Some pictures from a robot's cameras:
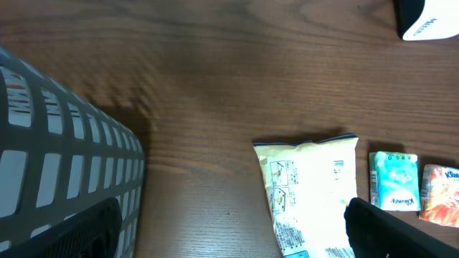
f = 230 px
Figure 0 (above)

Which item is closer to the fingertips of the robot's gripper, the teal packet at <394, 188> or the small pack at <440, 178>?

the teal packet

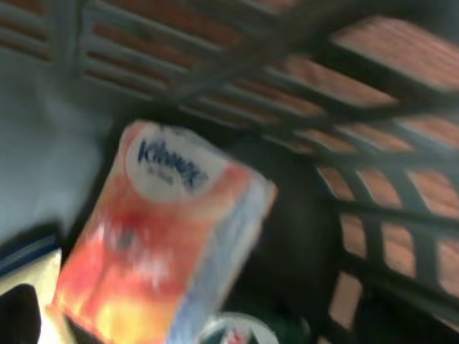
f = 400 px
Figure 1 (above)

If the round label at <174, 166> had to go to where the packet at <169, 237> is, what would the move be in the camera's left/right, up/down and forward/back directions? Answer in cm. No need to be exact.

left: 0 cm; down: 2 cm; back: 0 cm

